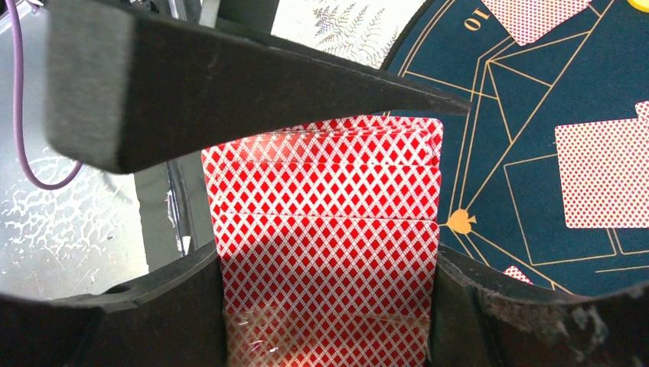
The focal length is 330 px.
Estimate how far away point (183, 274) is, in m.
0.086
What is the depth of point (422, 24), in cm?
34.4
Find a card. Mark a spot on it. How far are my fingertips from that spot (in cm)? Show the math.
Where the fingertips would meet: at (325, 228), depth ≈ 14.9 cm
Card: at (602, 149), depth ≈ 27.0 cm
Ahead = object depth - fingertip depth = 27.0 - 14.9 = 12.1 cm
Right of the fingertips ≈ 22.8 cm
Down from the fingertips ≈ -5.0 cm
Distance = √(ahead² + right² + down²) = √(12.1² + 22.8² + (-5.0)²) = 26.3 cm
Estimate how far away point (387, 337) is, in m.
0.100
